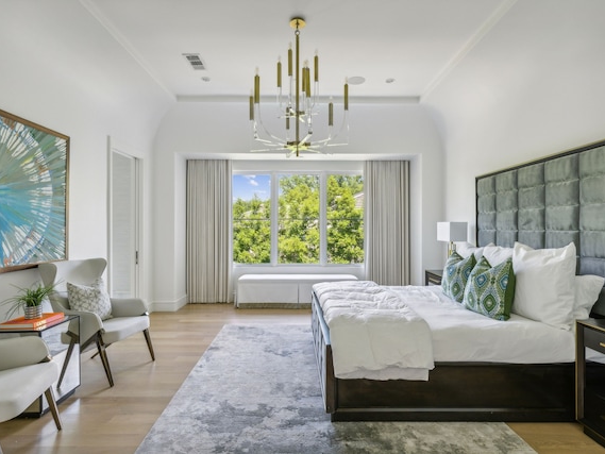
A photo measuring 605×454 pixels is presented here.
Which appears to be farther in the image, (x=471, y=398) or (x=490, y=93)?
(x=490, y=93)

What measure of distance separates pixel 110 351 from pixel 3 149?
2.08 m

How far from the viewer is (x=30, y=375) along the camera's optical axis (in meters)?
2.03

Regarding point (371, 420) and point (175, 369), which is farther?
point (175, 369)

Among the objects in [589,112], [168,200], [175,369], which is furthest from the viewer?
[168,200]

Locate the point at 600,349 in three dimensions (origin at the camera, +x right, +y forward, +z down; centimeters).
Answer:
(162, 210, 67)

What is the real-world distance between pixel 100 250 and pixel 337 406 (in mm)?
3070

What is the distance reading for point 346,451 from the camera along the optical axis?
2.05 meters

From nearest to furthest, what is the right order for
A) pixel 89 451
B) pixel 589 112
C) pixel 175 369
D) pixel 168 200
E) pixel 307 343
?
pixel 89 451, pixel 589 112, pixel 175 369, pixel 307 343, pixel 168 200

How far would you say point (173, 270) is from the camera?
5479 millimetres

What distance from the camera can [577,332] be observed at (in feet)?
7.45

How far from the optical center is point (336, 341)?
233 centimetres

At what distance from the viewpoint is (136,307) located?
346 centimetres

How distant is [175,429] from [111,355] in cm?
171

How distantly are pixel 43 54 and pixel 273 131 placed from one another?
2909 mm

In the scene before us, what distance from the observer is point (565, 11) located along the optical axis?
103 inches

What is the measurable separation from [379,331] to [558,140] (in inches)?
84.1

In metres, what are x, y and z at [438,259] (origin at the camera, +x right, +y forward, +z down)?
(1.99, 5.59, 0.48)

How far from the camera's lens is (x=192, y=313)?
5.33 metres

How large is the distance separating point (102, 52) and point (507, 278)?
3916 mm

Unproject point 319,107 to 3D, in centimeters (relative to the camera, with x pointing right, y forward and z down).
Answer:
(23, 522, -163)

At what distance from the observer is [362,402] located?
2.38m

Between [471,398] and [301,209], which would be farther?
[301,209]
